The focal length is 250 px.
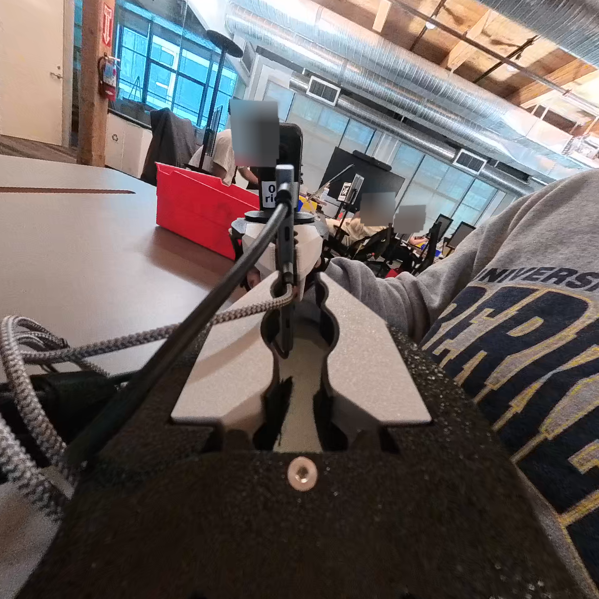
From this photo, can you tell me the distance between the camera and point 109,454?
56 millimetres

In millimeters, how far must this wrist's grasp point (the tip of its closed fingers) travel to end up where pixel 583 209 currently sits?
309

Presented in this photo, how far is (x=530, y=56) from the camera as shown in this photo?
10.613 ft

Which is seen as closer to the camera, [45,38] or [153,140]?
[153,140]

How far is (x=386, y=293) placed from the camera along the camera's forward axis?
349 millimetres

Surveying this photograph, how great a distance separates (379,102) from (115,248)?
5917 millimetres

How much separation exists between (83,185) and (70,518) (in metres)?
0.65

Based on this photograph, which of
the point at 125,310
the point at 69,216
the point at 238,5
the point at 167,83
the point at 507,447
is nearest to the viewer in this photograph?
the point at 507,447

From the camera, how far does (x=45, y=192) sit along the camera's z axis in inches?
15.72

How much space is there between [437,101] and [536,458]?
5445 millimetres

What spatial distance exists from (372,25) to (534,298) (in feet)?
19.05

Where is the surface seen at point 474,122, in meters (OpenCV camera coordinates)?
(2.899, -2.946, 4.174)

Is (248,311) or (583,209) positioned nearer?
(248,311)

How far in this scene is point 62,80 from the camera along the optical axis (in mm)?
3534

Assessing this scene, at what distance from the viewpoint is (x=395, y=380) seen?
73 mm

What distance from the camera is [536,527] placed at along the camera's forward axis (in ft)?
0.15

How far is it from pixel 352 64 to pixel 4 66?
4.67 m

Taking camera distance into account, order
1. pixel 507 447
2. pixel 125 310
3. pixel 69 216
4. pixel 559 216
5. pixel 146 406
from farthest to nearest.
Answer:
1. pixel 69 216
2. pixel 559 216
3. pixel 125 310
4. pixel 507 447
5. pixel 146 406

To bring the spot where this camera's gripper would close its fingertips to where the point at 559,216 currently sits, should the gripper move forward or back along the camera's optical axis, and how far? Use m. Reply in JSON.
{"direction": "forward", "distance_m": 0.113}

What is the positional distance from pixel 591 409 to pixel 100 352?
0.29 m

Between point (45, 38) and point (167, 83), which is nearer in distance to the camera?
point (45, 38)

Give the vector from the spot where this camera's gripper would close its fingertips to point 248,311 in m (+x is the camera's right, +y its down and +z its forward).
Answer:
(-0.020, 0.020, -0.054)

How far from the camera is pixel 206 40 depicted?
419.3 cm

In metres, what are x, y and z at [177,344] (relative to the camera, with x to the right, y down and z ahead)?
(-0.033, 0.012, 0.068)

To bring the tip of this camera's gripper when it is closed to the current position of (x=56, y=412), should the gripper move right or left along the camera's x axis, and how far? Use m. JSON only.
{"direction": "left", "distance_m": 0.078}

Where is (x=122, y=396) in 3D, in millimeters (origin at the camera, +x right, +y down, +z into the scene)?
(-44, 24, 63)

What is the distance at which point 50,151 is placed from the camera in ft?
11.10
